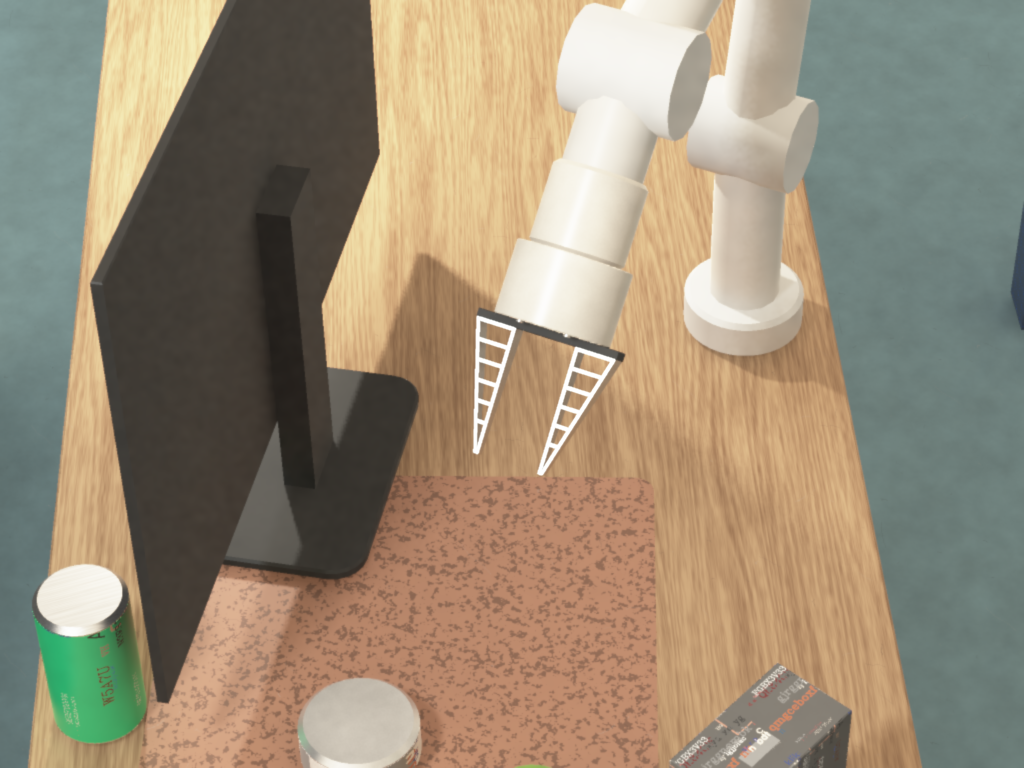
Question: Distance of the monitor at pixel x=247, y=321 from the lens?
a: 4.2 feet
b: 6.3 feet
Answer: b: 6.3 feet

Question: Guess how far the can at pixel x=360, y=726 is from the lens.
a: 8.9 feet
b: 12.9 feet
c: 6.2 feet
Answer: c: 6.2 feet

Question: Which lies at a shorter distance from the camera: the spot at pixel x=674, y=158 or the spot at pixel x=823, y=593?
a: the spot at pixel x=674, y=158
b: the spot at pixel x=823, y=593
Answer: b: the spot at pixel x=823, y=593

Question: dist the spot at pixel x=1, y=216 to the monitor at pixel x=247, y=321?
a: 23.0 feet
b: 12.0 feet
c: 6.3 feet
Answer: c: 6.3 feet

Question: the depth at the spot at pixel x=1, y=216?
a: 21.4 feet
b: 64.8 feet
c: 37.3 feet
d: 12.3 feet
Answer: d: 12.3 feet

